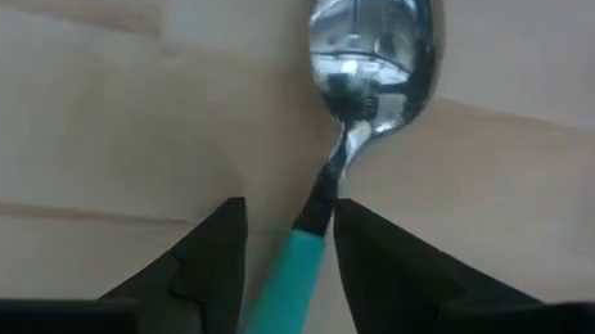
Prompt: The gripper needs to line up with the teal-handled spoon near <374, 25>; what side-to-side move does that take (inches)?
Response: right by 0.7 inches

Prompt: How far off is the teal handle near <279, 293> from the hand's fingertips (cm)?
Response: 2.0 centimeters

